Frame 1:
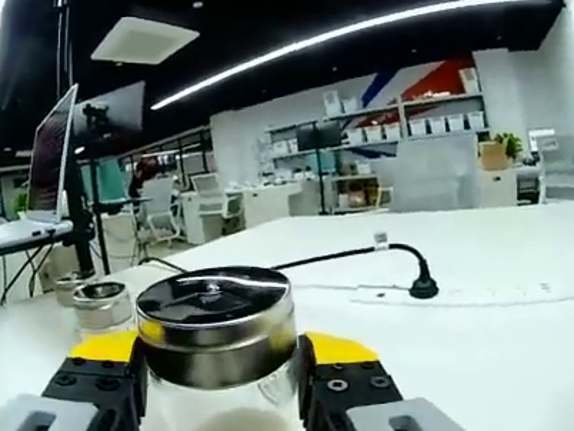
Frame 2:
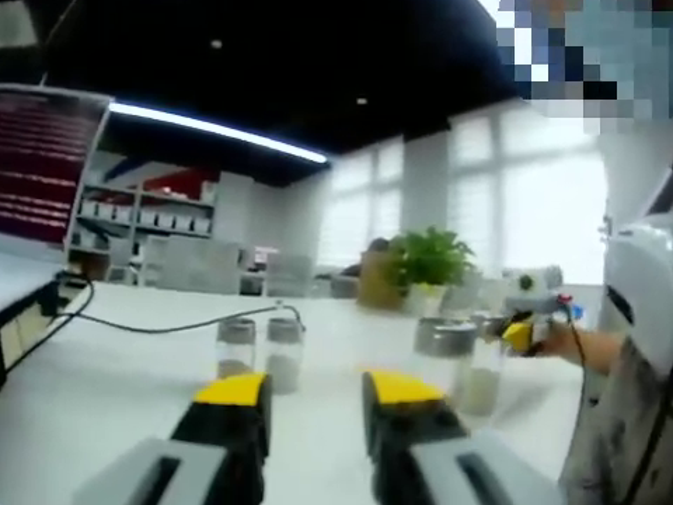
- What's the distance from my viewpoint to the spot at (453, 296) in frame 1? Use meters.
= 0.310
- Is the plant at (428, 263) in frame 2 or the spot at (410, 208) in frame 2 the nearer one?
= plant at (428, 263) in frame 2
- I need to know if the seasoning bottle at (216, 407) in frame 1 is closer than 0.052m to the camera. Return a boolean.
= False
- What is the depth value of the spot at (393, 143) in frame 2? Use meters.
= 3.697
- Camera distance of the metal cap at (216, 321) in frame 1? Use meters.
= 0.082
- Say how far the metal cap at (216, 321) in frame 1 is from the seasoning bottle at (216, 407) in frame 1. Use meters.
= 0.033
